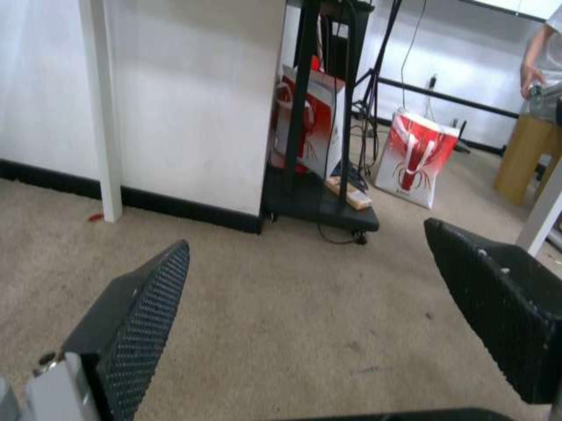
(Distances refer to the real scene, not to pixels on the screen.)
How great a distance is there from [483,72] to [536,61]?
3.352 feet

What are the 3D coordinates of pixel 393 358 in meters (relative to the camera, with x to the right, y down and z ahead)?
(0.256, 0.243, 0.660)

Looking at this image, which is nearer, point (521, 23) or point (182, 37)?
point (182, 37)

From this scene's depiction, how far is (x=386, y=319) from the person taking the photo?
755mm

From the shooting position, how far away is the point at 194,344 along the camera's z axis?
58.0 cm

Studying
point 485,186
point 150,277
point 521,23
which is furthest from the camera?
point 521,23

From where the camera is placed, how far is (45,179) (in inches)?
33.90

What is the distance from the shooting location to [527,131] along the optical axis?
172.4 centimetres

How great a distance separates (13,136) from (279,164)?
84.1 cm

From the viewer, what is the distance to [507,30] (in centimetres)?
253.9

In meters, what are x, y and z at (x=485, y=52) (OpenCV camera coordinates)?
(1.869, -1.155, 2.608)

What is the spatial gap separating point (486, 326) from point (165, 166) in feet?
2.883

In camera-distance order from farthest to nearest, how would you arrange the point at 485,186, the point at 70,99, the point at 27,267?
the point at 485,186
the point at 70,99
the point at 27,267

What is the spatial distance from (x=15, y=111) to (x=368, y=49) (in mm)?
2500

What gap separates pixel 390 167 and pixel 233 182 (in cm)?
86.8

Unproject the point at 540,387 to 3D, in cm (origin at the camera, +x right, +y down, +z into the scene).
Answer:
(6.2, 3.0, 6.9)

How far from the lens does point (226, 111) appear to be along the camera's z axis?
79.4 cm

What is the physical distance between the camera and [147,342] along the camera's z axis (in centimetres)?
8.6

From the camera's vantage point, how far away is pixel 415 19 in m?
2.528

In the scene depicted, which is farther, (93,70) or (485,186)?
(485,186)

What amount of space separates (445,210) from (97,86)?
1495 mm

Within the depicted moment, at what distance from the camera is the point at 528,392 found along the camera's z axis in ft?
0.233
